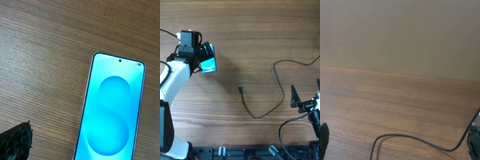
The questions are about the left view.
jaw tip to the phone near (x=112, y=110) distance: 8.2 cm.
